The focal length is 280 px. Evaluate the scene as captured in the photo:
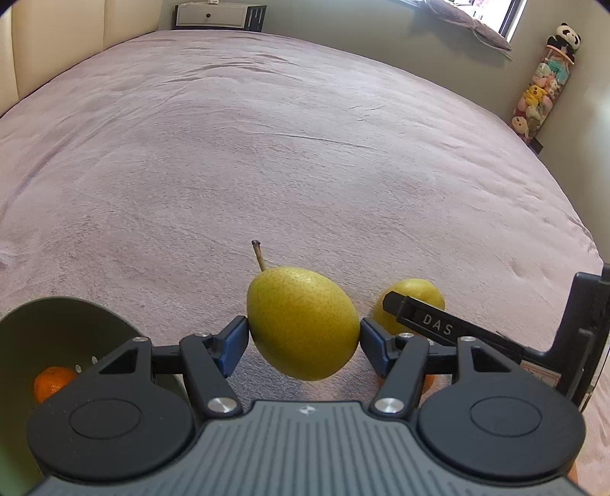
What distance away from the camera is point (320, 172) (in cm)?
39.6

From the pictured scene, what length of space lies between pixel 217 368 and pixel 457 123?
94.5 centimetres

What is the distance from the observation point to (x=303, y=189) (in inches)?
14.38

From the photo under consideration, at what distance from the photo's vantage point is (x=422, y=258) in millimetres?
334

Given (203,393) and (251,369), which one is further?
(251,369)

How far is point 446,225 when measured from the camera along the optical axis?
388mm

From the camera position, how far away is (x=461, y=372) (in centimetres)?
7.0

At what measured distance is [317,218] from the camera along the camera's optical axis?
33.7cm

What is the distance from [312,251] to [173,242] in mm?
147

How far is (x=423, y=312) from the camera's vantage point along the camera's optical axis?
18.6 centimetres

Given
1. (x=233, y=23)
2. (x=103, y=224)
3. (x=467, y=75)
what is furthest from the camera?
(x=467, y=75)

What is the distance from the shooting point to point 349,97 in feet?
2.07

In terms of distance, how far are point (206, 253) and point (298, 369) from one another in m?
0.18

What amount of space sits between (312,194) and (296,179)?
0.03 m

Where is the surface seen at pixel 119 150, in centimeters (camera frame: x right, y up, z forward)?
(-28.6, 16.0, 34.4)

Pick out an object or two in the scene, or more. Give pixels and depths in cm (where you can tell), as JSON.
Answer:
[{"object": "orange mandarin", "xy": [52, 384]}, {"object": "speckled yellow pear", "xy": [300, 324], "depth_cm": 12.7}, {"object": "green bowl", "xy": [57, 324]}]

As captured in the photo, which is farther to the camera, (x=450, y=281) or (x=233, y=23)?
(x=233, y=23)

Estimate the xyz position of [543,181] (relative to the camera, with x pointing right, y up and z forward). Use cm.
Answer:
(84.1, 26.6, 72.3)
